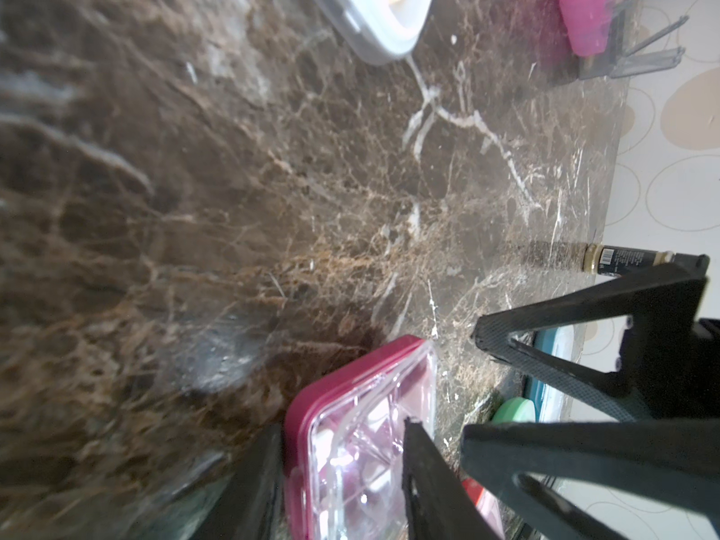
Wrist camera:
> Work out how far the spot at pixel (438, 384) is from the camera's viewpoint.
174 millimeters
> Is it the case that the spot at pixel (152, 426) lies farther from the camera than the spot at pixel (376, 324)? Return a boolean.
false
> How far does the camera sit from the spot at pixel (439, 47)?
130 millimeters
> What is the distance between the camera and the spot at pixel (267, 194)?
83 millimeters
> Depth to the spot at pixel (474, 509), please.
65 millimeters
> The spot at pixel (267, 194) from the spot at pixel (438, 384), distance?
140 millimeters
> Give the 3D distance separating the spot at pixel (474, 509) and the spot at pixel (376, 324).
68 millimeters
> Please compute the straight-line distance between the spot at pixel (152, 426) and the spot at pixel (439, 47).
160 millimeters
